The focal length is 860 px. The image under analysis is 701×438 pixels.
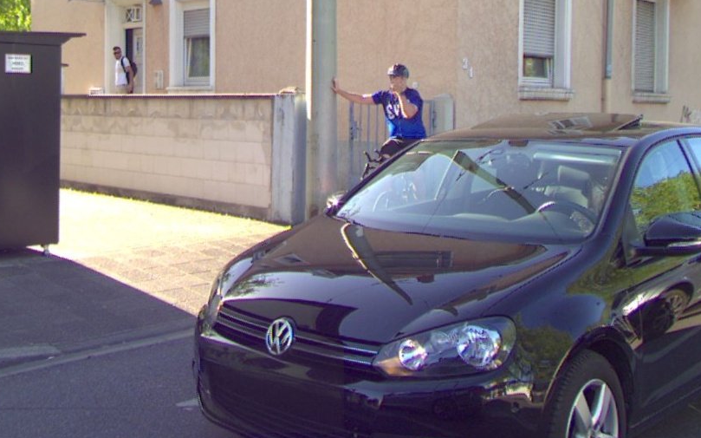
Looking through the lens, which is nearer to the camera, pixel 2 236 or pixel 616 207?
pixel 616 207

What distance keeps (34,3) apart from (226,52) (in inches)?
273

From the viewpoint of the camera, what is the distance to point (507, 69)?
1351 cm

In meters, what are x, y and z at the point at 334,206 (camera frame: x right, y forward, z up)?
(-0.10, 4.74, 0.06)

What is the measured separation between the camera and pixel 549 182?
6.30 m

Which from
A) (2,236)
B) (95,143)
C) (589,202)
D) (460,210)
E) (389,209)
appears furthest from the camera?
(95,143)

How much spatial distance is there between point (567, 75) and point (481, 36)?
2872mm

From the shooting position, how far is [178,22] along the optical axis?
16229 millimetres

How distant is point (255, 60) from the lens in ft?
49.0

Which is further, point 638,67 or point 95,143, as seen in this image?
point 638,67

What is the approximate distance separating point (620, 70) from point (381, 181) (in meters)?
12.7

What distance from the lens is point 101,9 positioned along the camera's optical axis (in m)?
17.7

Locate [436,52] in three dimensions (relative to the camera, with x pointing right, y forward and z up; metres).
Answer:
(1.22, 12.76, 2.31)

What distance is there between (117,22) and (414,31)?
7.60m

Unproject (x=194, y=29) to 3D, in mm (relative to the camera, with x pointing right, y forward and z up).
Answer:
(-2955, 16139, 3484)

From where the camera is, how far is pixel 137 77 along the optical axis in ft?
58.8

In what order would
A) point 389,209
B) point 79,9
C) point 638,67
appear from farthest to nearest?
point 79,9, point 638,67, point 389,209

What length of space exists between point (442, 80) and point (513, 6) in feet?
5.99

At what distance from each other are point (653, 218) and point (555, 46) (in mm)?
10781

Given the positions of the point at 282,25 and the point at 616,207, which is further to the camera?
the point at 282,25

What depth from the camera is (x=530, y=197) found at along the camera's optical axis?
5500 mm

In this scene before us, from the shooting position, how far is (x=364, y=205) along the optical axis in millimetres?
4894

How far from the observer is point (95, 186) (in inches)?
493
